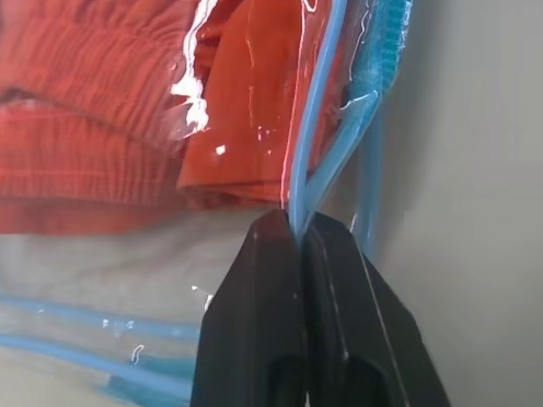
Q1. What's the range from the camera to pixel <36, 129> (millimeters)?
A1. Around 143 millimeters.

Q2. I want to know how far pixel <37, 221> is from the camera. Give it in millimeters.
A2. 155 millimeters, roughly.

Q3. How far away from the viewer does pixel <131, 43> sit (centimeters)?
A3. 13.2 centimeters.

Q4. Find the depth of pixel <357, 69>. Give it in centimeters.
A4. It's about 9.4 centimeters away.

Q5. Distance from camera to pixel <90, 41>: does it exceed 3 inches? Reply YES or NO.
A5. YES.

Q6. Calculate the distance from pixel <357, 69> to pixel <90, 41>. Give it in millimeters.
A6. It comes to 93 millimeters.

